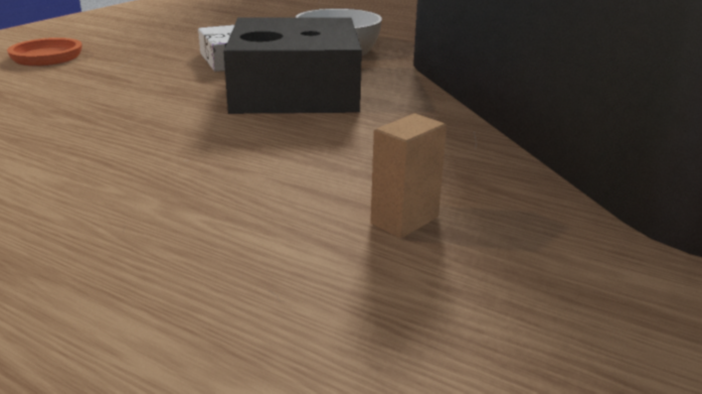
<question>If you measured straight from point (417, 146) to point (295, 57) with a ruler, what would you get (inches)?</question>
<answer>6.7</answer>
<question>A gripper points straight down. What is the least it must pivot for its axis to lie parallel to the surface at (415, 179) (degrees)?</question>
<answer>0</answer>
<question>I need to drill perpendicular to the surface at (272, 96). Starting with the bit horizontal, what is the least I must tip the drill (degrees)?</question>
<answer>0</answer>
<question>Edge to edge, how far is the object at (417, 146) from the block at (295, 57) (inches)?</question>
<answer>5.3</answer>
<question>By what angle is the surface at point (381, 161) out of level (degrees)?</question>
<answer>90</answer>
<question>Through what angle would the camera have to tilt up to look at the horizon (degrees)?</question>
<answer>29</answer>
